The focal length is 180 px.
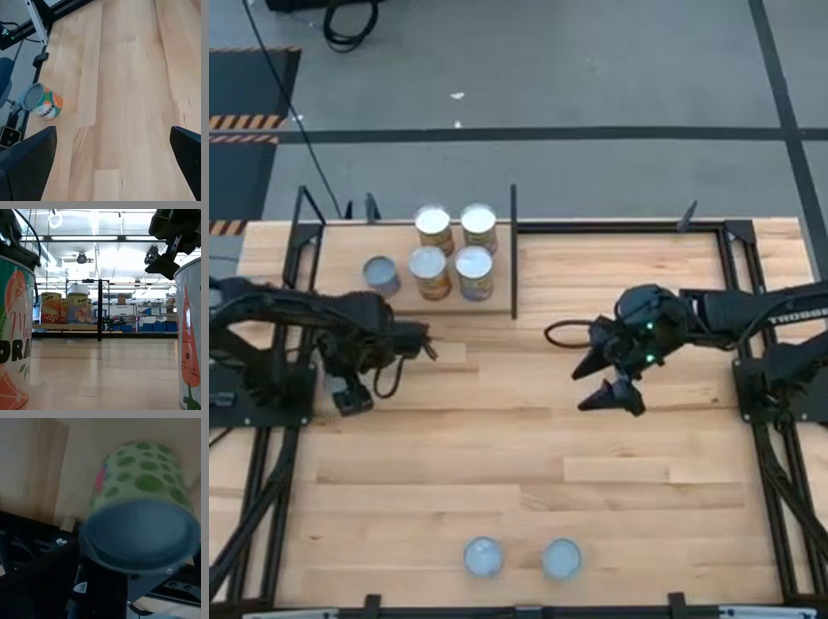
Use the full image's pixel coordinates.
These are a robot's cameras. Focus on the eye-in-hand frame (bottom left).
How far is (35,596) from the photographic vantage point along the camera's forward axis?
0.064m

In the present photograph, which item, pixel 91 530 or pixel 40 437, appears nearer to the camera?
pixel 91 530

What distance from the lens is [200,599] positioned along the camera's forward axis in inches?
8.85

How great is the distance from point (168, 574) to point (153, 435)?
0.444ft

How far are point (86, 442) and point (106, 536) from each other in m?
0.062

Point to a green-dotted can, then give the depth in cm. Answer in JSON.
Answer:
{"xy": [140, 491], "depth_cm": 7.6}

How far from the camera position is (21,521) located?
0.178m

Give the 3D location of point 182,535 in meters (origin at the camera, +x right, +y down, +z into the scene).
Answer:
(0.043, 0.009, 0.090)

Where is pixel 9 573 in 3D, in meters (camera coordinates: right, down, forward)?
(-0.033, 0.020, 0.070)

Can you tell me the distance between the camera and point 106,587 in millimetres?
163

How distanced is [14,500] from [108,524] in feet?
0.359

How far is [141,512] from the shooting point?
8.4cm

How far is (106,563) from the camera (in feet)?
0.361

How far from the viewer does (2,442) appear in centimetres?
12.8

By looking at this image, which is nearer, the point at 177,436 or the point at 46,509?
the point at 177,436

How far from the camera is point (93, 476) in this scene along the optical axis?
13.6cm

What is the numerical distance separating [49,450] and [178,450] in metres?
0.085
